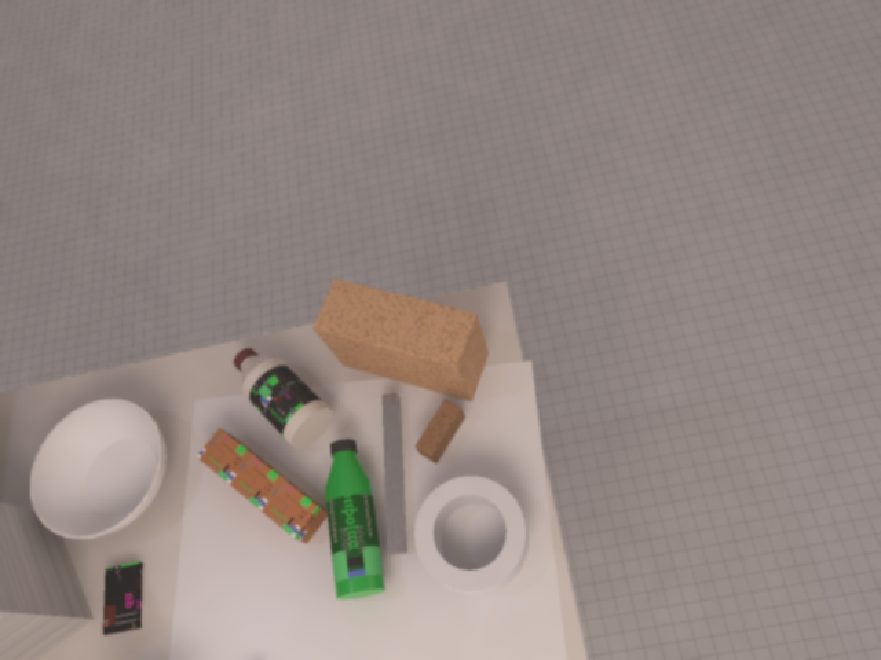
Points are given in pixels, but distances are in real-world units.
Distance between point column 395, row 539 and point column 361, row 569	5.5cm
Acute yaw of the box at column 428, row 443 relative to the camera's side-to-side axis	58°
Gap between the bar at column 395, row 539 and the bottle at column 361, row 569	0.7cm
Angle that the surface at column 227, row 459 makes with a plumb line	90°
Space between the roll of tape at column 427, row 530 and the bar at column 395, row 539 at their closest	1.9cm
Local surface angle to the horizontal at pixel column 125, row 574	0°
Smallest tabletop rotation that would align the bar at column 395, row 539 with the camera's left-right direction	86°
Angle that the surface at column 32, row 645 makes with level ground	90°
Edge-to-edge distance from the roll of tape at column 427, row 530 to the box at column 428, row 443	3.7cm
